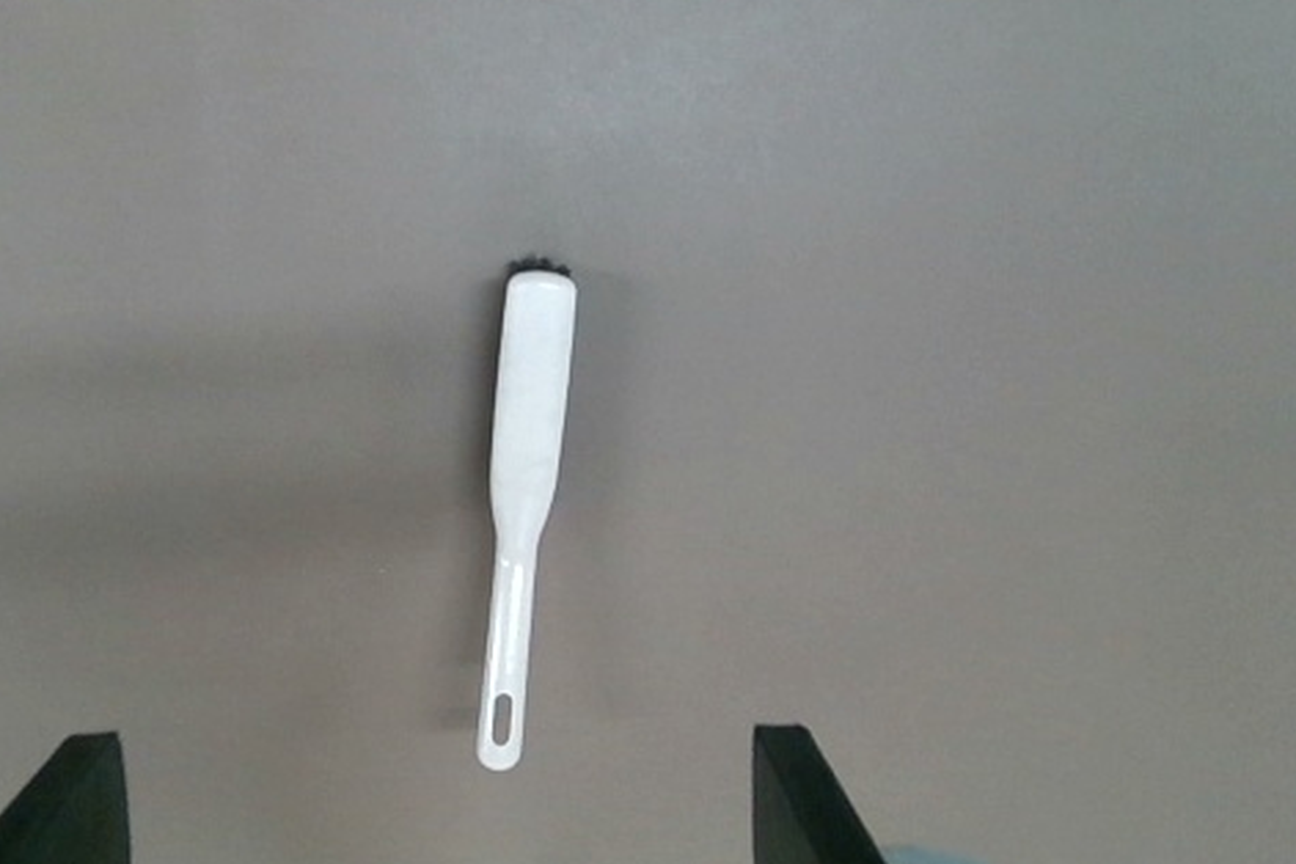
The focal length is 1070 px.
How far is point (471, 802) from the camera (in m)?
0.681
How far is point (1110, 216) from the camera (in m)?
0.634
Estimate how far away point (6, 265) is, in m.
0.613
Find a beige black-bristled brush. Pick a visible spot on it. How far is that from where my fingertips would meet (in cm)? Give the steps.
Where the fingertips would meet: at (439, 747), depth ≈ 16.4 cm
Beige black-bristled brush: at (526, 493), depth ≈ 60.2 cm
Ahead = object depth - fingertip depth = 60.2 - 16.4 = 43.8 cm
Right of the fingertips ≈ 2.0 cm
Down from the fingertips ≈ 1.6 cm
Total distance = √(ahead² + right² + down²) = √(43.8² + 2.0² + 1.6²) = 43.9 cm
